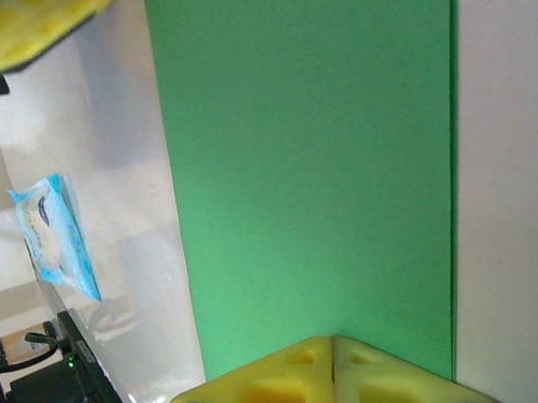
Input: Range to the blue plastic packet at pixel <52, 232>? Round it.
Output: 31 cm
